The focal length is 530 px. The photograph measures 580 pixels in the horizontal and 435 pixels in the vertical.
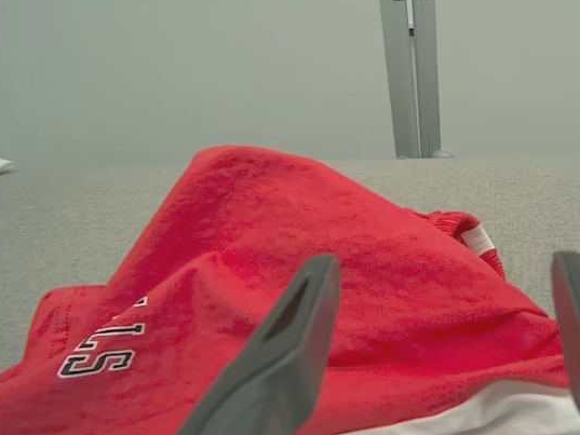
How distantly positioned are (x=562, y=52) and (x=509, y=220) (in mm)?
464

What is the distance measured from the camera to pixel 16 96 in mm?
968

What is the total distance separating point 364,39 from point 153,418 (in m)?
0.630

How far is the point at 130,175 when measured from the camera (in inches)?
21.60

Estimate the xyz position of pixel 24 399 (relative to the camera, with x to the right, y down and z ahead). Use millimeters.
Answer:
(-105, 74, 244)

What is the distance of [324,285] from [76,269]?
0.329 meters

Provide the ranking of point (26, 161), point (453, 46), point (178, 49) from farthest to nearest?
point (26, 161) → point (178, 49) → point (453, 46)

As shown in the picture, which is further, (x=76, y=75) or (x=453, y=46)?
(x=76, y=75)

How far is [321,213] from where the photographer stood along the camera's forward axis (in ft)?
0.805

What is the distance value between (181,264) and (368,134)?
58.3cm

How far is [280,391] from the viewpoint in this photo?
0.082m

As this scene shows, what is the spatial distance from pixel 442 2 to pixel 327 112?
23.2 cm

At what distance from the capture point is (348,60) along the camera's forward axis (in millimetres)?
776

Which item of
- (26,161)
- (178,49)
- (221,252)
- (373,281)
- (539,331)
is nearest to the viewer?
(539,331)

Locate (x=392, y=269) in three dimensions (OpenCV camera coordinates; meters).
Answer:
(0.042, 0.022, 0.216)

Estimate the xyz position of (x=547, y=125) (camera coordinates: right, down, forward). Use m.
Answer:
(0.379, -0.139, 0.735)

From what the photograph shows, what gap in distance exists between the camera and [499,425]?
0.583 ft

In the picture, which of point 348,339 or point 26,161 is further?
point 26,161

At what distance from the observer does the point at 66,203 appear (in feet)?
1.655

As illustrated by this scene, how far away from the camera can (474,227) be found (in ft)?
0.929

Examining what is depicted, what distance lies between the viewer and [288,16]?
0.773 metres

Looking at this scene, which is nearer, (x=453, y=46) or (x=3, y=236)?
(x=3, y=236)
